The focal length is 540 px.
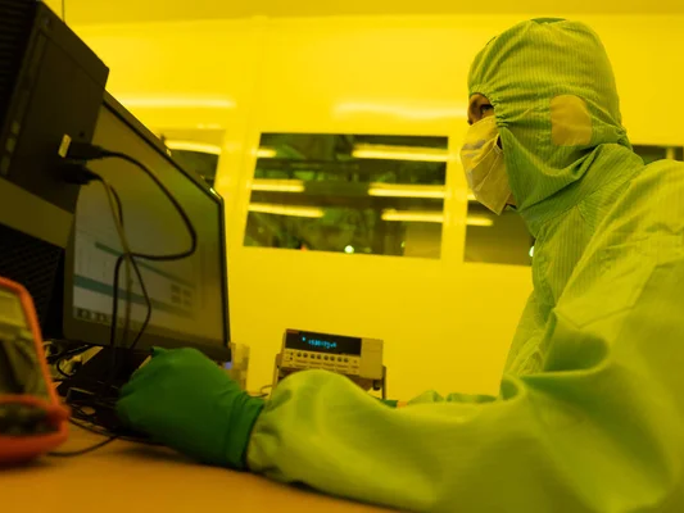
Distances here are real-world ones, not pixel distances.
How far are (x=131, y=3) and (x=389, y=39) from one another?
1461mm

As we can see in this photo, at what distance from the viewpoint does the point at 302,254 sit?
2.54 metres

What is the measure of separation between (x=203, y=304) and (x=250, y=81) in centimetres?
189

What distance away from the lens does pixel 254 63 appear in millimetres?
2904

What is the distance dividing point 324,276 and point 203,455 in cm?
195

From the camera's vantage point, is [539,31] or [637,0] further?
[637,0]

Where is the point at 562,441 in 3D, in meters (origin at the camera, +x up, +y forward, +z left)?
(-0.16, 0.47, -0.19)

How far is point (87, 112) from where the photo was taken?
0.67 metres

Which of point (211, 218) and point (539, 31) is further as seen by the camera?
point (211, 218)

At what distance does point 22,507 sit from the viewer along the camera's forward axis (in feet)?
1.11

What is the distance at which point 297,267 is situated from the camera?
99.6 inches

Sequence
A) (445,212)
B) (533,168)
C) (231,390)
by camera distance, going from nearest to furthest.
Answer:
(231,390) < (533,168) < (445,212)

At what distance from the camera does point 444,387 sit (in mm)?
2258

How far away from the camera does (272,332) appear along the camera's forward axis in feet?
8.09

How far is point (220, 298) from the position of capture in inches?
55.1

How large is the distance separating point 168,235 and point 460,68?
80.5 inches

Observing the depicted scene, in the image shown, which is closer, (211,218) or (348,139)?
(211,218)

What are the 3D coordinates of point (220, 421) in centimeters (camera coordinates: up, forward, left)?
(-16, 53, 12)

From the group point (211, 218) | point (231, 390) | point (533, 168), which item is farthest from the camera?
point (211, 218)

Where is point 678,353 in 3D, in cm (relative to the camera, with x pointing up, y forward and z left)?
(-9, 52, -33)

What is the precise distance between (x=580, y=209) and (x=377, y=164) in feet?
5.94

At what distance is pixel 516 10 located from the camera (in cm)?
271

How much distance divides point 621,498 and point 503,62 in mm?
823
